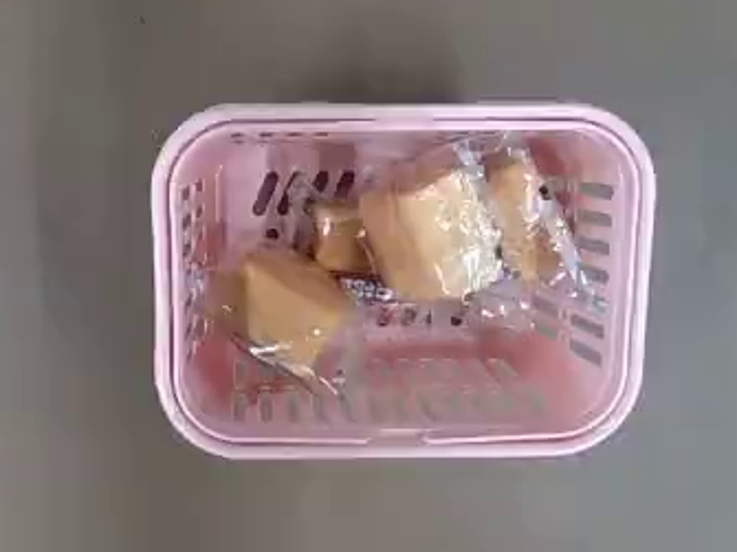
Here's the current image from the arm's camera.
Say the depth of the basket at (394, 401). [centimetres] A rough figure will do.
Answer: 55
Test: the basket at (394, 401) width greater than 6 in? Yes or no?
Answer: Yes.
